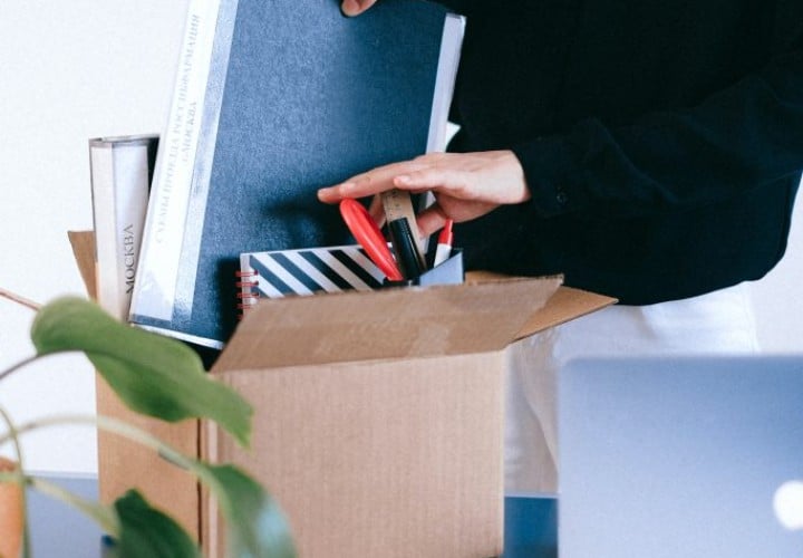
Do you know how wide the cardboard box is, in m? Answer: 0.26 metres.
